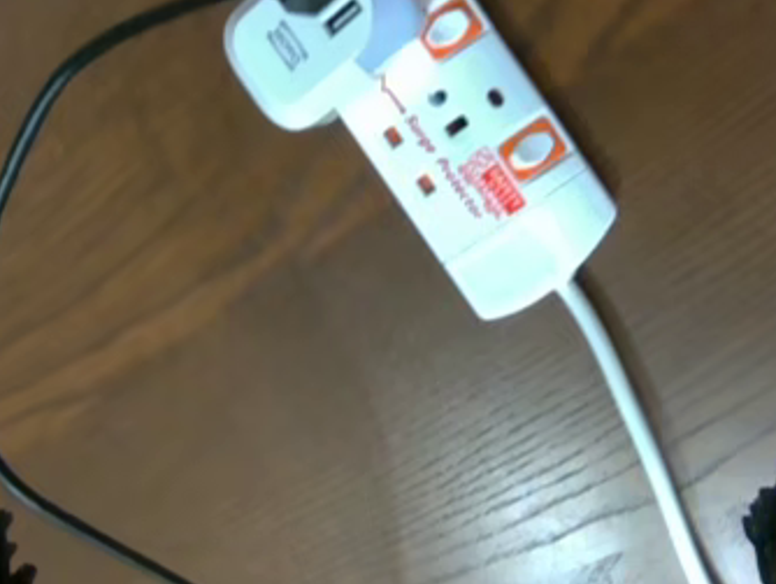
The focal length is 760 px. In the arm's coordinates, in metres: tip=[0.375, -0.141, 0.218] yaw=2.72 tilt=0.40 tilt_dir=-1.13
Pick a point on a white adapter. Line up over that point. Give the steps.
White adapter: pixel (393, 61)
Where the gripper would land: (524, 279)
Error right in the picture ≈ -0.051 m
Error up in the picture ≈ 0.081 m
Picture right, in the arm's axes = (cos(yaw), sin(yaw)) = (cos(2.72), sin(2.72)) = (-0.912, 0.409)
Picture up, in the arm's axes = (-sin(yaw), cos(yaw)) = (-0.409, -0.912)
Move = error right × picture right + error up × picture up = -0.051 × (-0.912, 0.409) + 0.081 × (-0.409, -0.912) = (0.013, -0.095) m
Target = tip + move = (0.375, -0.141) + (0.013, -0.095) = (0.388, -0.236) m
Distance to move = √(0.013² + (-0.095)²) = 0.096 m
Already lined up (within 0.02 m)? 0.096 ≥ 0.02, so no
